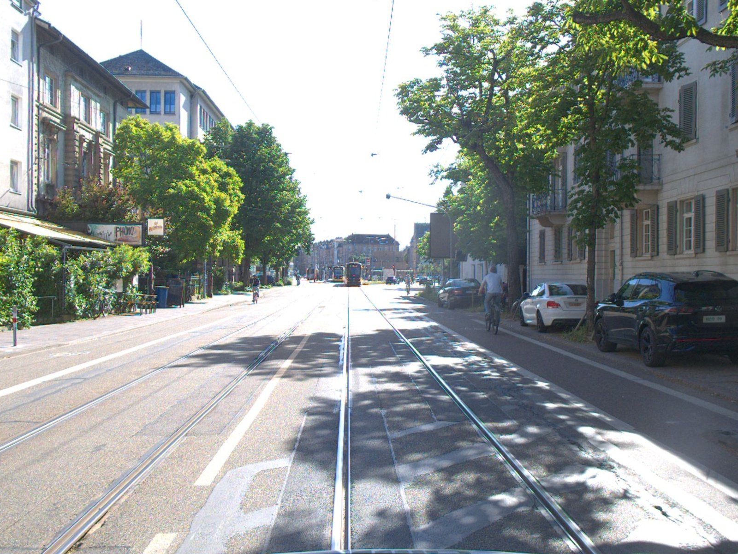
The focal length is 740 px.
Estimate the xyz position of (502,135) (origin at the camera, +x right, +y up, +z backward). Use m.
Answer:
(4.80, 4.84, -26.62)

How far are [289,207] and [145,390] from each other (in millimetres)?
64426

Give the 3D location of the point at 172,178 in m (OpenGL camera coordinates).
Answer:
(-11.20, 5.32, -42.46)

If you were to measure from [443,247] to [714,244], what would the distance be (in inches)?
1261

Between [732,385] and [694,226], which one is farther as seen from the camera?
[694,226]

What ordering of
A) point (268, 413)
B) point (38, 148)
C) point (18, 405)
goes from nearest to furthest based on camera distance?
point (268, 413) < point (18, 405) < point (38, 148)

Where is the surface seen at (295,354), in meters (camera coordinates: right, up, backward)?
(-1.44, -1.44, -14.62)

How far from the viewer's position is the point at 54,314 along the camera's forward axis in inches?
998

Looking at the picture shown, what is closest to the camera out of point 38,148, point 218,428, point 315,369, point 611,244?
point 218,428

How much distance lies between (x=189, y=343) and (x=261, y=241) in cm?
5757

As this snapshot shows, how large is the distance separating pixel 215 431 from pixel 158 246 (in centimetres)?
3116

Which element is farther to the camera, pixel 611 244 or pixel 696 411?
pixel 611 244

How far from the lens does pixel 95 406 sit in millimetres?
8740

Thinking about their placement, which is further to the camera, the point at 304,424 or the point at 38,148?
the point at 38,148

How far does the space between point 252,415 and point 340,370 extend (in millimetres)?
4191

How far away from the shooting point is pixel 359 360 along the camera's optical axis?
13.6 metres

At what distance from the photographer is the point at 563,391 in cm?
1017

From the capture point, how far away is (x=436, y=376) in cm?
1168

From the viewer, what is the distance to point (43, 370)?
12.6m

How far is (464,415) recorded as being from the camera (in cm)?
827

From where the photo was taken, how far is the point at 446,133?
86.6 feet

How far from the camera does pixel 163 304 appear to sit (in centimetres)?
3642

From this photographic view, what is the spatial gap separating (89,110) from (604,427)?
42.5 meters
